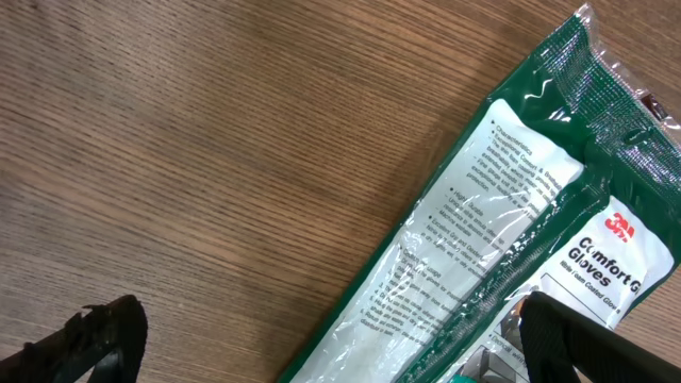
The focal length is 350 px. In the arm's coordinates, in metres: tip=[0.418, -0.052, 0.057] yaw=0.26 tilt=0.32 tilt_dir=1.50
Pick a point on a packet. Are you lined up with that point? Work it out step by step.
Packet: pixel (543, 214)
Spot straight below the gripper: (323, 242)
Offset right in the image: about 0.097 m
Offset up in the image: about 0.016 m
Image right, in the arm's axes = (cos(yaw), sin(yaw)) = (cos(0.26), sin(0.26)) = (0.966, 0.257)
Image up, in the arm's axes = (-sin(yaw), cos(yaw)) = (-0.257, 0.966)
Move = offset right * image right + offset up * image up = 0.097 * (0.966, 0.257) + 0.016 * (-0.257, 0.966) = (0.090, 0.040) m
Goal = tip + move = (0.418, -0.052) + (0.090, 0.040) = (0.508, -0.012) m
Length of the move = sqrt(0.090^2 + 0.040^2) = 0.098 m
Lined up (within 0.02 m)? 0.098 >= 0.02, so no
